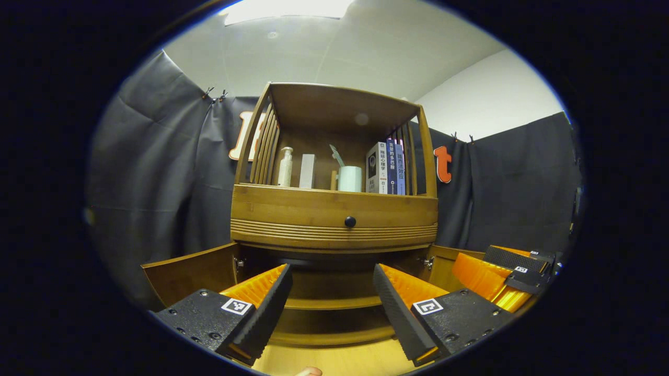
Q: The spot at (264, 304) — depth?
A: about 70 mm
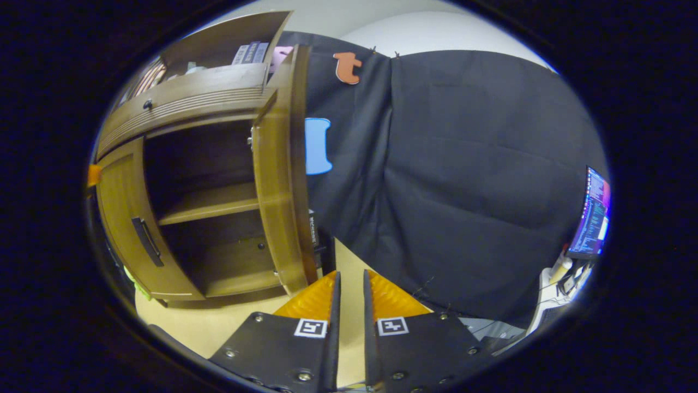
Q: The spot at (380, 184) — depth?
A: about 991 mm
